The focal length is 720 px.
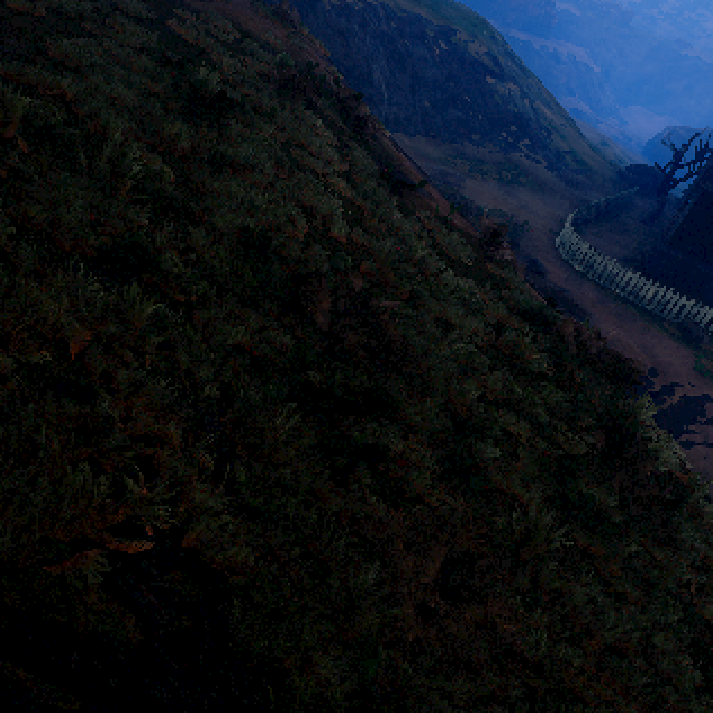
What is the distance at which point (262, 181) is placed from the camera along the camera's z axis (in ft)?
29.0

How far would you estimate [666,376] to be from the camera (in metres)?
24.0

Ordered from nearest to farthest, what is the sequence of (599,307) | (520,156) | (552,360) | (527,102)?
(552,360) → (599,307) → (520,156) → (527,102)

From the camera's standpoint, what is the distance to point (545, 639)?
5098 mm

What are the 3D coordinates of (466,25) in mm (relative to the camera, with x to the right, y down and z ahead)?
(6276, -20045, 48710)

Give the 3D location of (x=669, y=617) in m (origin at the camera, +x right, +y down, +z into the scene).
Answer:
(2.62, 2.25, 6.38)

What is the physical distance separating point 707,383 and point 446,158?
1907cm

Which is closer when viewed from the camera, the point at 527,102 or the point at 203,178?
the point at 203,178

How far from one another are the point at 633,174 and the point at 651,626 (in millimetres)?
47893

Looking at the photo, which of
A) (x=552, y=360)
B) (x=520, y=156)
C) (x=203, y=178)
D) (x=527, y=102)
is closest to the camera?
(x=203, y=178)

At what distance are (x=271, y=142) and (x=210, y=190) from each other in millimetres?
2824

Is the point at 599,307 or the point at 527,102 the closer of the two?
the point at 599,307

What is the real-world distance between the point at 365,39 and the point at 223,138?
3249cm

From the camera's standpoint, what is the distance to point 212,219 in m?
7.04

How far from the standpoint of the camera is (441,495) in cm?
579

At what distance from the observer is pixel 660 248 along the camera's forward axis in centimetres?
3122

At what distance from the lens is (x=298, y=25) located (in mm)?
21046

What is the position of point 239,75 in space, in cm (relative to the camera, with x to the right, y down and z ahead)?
(-198, -450, 1213)

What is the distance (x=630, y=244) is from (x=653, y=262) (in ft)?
17.4

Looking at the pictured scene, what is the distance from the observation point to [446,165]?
38.1 m

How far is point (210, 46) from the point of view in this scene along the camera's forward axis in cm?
1366

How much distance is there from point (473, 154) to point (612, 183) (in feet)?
36.4
